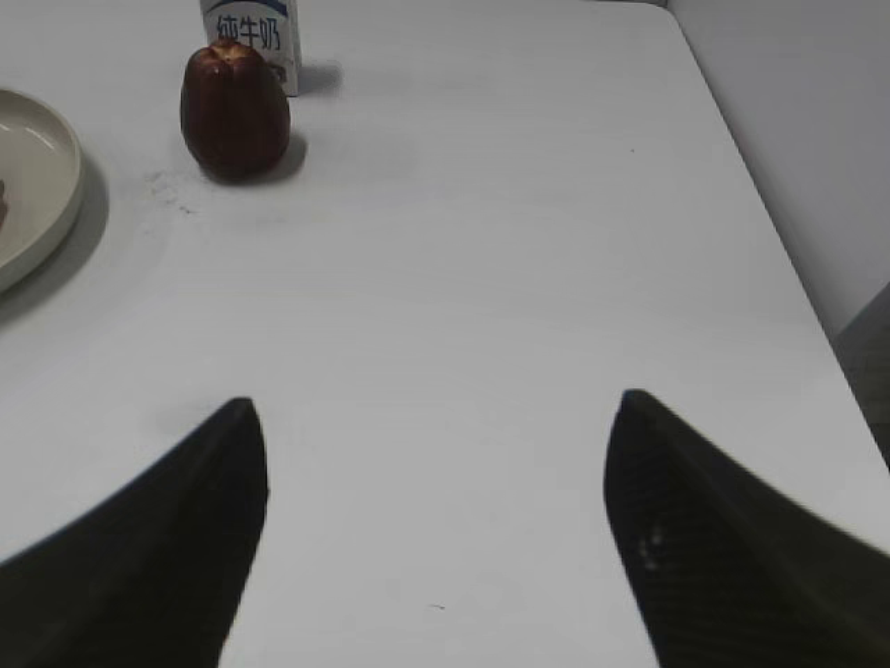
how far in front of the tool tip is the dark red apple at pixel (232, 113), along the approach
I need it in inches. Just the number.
13
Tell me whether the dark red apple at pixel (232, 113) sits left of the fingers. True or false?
true
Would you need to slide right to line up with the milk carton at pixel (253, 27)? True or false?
false
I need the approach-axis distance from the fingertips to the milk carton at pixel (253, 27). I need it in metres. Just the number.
0.42
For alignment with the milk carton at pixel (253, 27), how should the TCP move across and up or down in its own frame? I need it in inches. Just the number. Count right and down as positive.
(-5, -2)
